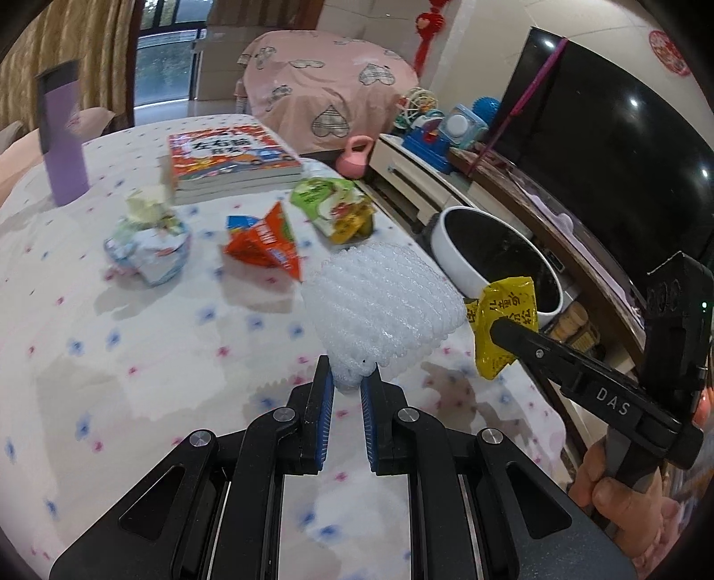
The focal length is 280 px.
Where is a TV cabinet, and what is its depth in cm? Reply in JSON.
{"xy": [446, 178], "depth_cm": 104.5}
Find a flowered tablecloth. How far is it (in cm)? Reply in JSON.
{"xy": [134, 334], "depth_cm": 15.5}
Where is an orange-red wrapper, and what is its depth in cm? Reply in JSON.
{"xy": [263, 241], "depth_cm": 20.6}
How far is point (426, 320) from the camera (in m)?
0.116
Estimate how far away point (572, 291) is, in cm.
71.8
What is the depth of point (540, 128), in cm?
76.3
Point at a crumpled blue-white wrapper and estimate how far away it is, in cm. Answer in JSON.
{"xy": [147, 250], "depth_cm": 14.9}
